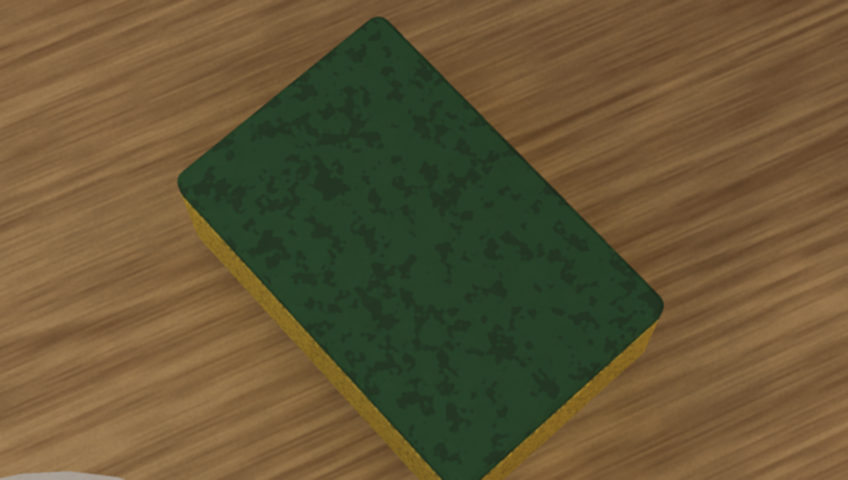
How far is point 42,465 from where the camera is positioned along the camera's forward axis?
1.259 feet

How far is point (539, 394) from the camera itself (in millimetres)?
353

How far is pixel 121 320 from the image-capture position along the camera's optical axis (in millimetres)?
394

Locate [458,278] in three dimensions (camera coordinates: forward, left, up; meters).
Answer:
(0.361, -0.007, -0.008)

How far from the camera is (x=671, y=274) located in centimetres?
39.8

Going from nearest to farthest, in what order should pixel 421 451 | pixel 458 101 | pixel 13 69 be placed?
pixel 421 451 < pixel 458 101 < pixel 13 69

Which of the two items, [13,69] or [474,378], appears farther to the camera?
[13,69]

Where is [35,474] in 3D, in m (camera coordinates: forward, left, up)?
(0.280, 0.063, -0.038)

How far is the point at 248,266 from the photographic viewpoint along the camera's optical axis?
365 millimetres

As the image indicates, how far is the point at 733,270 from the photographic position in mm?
398

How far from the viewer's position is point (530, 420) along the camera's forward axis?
13.84 inches

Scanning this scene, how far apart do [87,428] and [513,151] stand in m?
0.113

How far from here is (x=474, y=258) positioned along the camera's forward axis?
363mm

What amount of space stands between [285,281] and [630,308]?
72 millimetres

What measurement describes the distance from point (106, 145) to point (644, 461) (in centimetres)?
14.5

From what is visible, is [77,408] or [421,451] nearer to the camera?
[421,451]

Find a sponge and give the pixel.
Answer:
[419,259]

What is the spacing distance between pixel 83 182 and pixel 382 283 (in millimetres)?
87
